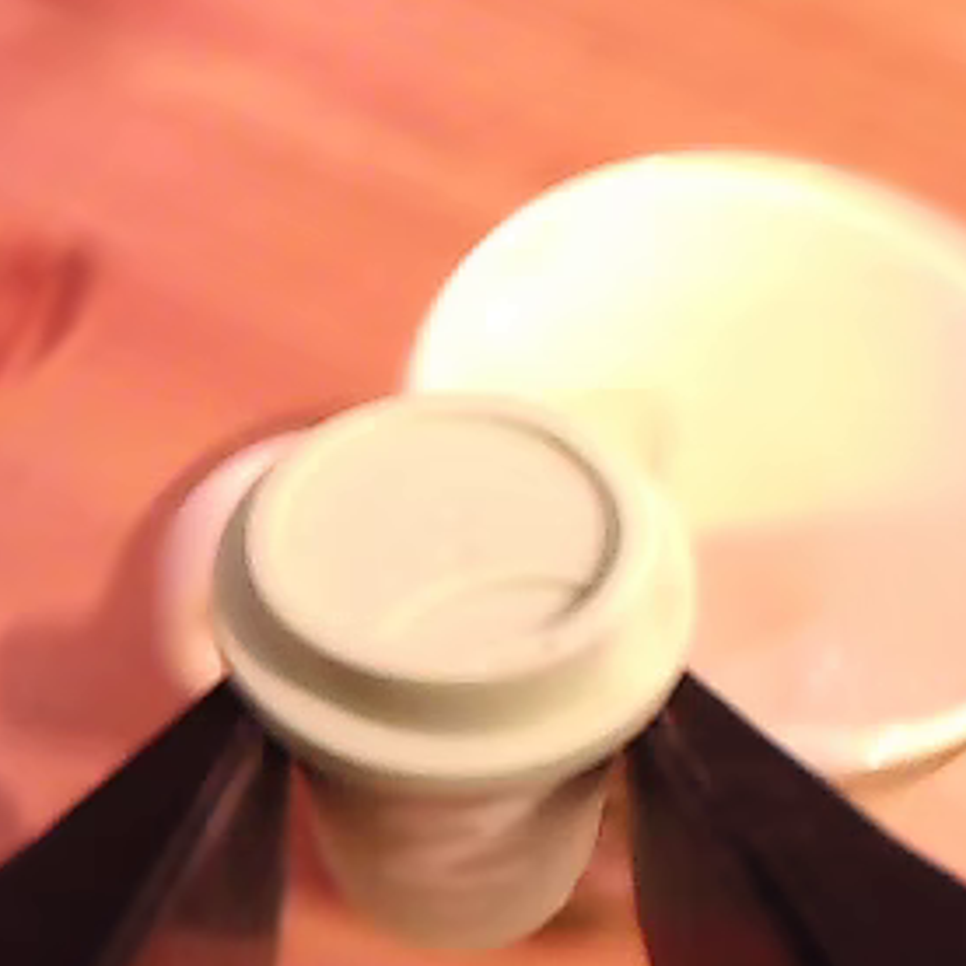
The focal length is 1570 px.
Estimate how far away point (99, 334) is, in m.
0.297
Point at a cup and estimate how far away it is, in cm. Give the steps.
Pixel: (449, 579)
Opposite edges: (221, 545), (619, 744)
Apparent size = √((619 - 221)² + (744 - 545)²) = 445 px
Physical size ≈ 3.2 cm
Depth = focal length × physical size / apparent size = 1570 × 3.2 / 445 = 11.3 cm
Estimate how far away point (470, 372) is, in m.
0.203
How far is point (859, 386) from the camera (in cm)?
20.9
